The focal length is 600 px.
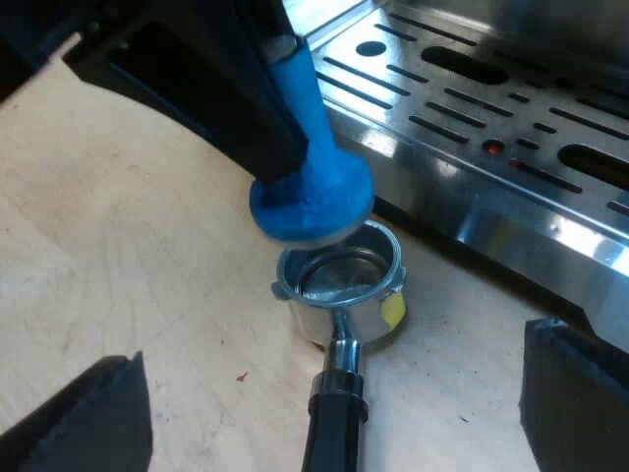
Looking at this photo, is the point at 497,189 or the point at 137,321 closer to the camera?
the point at 497,189

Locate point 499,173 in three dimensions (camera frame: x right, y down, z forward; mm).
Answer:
(84, -35, 286)

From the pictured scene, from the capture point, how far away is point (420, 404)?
271 mm

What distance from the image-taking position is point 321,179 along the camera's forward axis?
0.738ft

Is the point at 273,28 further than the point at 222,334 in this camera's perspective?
No

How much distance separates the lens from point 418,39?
1.222 ft

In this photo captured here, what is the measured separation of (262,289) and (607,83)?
0.709ft

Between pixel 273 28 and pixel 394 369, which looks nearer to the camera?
pixel 273 28

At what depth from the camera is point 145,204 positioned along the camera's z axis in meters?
0.383

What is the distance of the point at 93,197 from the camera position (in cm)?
39.2

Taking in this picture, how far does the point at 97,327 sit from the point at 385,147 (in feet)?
0.588

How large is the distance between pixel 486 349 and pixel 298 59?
165 millimetres

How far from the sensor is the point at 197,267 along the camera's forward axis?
0.342 metres

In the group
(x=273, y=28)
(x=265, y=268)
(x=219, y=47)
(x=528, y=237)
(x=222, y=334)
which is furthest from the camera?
(x=265, y=268)

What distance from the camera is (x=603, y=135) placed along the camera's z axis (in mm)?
296

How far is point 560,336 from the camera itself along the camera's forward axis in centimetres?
9.5

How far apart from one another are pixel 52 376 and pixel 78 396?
24.6cm

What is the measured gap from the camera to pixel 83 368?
0.997 ft

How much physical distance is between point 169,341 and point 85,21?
0.188 meters

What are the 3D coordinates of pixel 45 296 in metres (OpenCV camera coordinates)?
(-0.155, 0.028, 0.339)

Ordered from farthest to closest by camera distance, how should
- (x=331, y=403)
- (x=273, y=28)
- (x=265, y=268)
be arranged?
(x=265, y=268)
(x=331, y=403)
(x=273, y=28)

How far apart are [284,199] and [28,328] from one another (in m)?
0.182

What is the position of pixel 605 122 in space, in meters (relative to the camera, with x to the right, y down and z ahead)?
(0.141, -0.062, 0.303)
